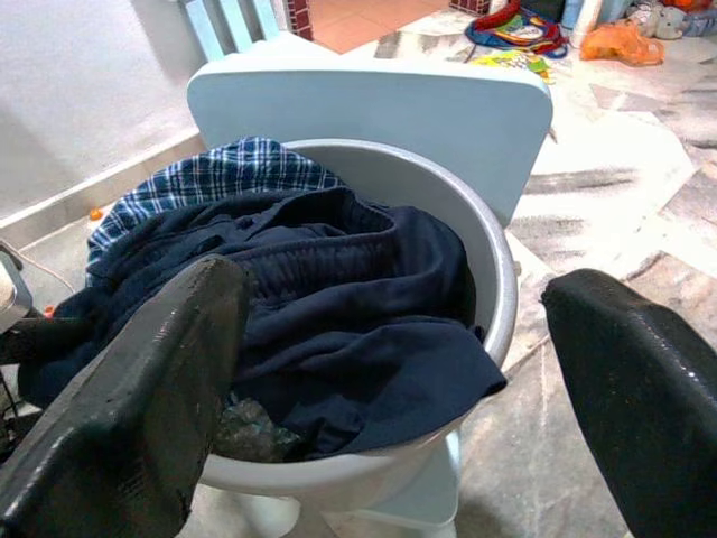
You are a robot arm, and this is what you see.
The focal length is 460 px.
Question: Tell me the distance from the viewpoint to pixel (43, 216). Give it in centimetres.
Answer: Roughly 123.7 cm

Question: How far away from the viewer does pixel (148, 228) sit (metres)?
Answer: Roughly 0.365 m

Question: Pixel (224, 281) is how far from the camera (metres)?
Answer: Roughly 0.089 m

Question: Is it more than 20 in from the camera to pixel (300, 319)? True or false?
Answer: False

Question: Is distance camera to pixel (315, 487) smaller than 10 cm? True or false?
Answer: False

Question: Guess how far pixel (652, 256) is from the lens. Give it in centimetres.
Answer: Roughly 105.1 cm

